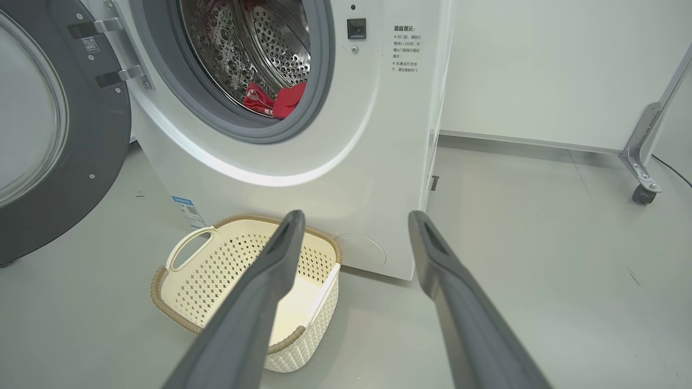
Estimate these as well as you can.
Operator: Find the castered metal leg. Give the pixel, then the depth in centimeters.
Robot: (636, 159), 74.4 centimetres
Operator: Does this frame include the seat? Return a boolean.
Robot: False
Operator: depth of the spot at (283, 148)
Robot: About 44.0 centimetres.
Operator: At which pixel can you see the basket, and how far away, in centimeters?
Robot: (161, 292), 40.8 centimetres
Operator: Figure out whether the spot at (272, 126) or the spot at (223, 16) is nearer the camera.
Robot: The spot at (272, 126).
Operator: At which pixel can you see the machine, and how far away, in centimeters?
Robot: (325, 161), 42.5 centimetres
